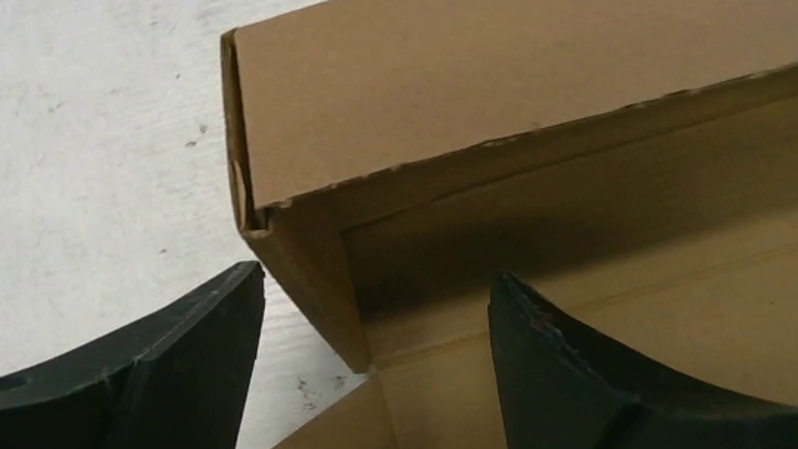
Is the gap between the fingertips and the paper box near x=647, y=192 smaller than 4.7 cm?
Nope.
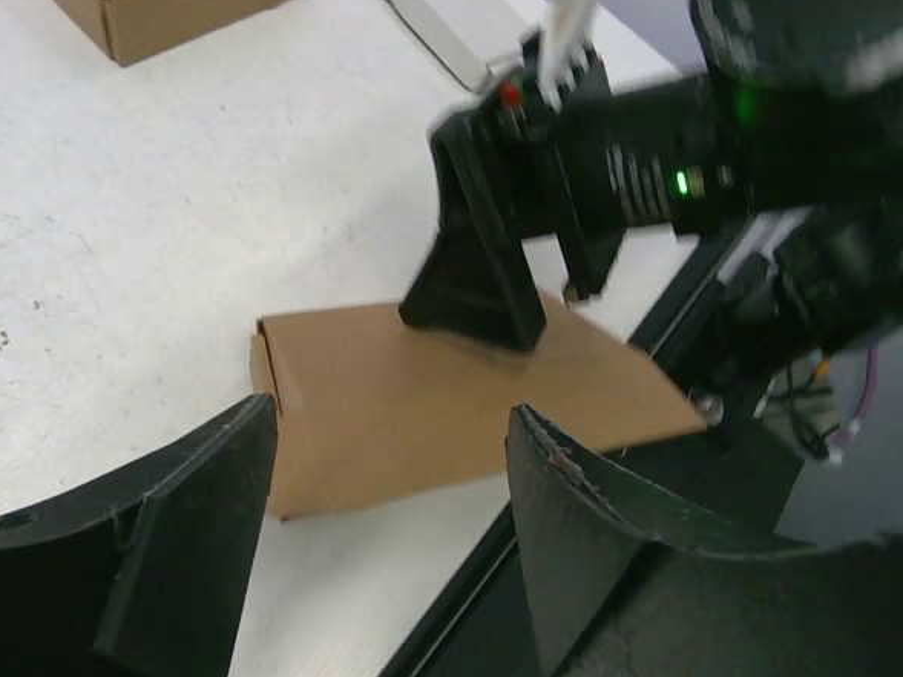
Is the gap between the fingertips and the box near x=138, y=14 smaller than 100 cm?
Yep.
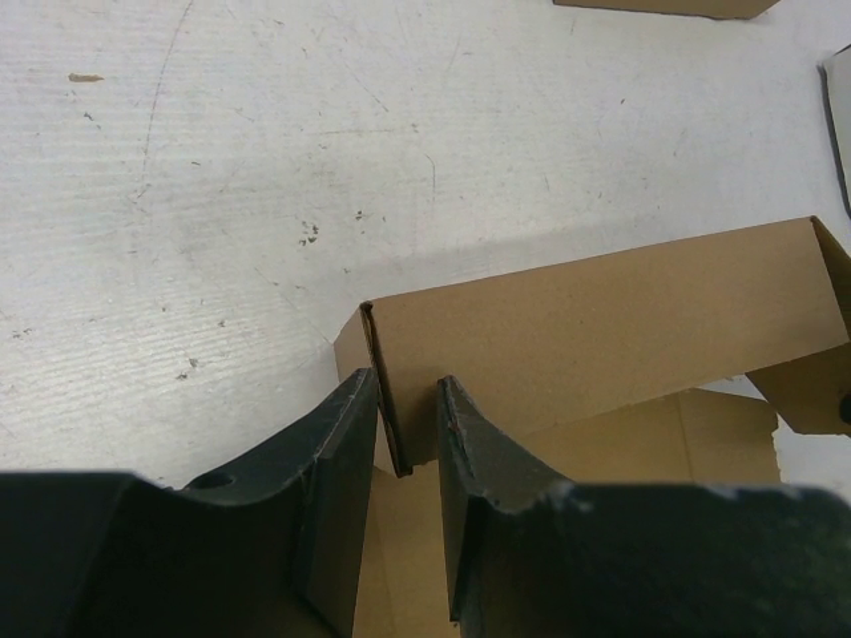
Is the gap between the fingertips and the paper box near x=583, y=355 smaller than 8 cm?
Yep.
